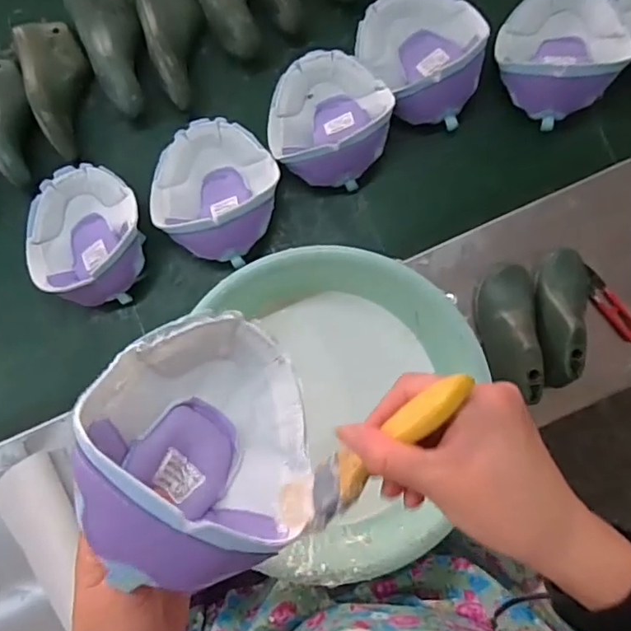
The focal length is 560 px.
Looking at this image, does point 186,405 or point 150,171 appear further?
point 150,171

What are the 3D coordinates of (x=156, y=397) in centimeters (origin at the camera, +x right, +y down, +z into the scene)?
(-9.7, 5.0, 33.4)

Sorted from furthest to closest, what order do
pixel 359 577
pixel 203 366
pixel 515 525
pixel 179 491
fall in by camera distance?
pixel 359 577 → pixel 203 366 → pixel 179 491 → pixel 515 525

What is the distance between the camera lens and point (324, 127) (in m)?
0.660

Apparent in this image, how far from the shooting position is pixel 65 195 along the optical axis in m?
0.663

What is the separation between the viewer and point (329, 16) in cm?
72.3

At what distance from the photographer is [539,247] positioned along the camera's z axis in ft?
2.198

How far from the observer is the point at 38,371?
66.1cm

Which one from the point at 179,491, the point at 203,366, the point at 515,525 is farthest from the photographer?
the point at 203,366

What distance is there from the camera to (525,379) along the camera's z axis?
0.585 meters

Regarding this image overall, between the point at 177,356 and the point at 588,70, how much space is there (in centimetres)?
57.3

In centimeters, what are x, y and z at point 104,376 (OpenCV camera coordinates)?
(-11.4, 3.3, 29.5)

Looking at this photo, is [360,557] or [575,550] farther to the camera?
[360,557]

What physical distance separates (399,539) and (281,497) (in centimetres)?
24.1

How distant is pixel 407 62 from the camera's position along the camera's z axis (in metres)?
0.684

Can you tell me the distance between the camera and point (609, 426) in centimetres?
135.6

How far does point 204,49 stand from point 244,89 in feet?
0.219

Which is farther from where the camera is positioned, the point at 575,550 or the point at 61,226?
the point at 61,226

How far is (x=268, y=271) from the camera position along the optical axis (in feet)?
1.784

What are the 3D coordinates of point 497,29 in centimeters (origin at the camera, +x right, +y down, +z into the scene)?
(21.8, -34.4, 69.5)

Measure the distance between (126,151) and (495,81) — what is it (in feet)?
1.478

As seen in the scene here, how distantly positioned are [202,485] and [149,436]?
0.044 meters

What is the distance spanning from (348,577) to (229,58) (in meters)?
0.606
